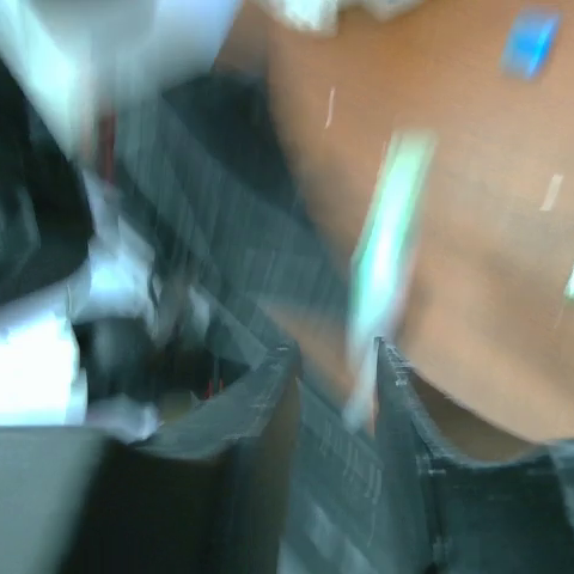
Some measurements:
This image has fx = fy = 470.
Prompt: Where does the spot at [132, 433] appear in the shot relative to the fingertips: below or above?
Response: below

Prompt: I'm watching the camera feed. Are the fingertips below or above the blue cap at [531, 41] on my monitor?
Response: below

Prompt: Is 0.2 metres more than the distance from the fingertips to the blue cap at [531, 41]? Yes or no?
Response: no

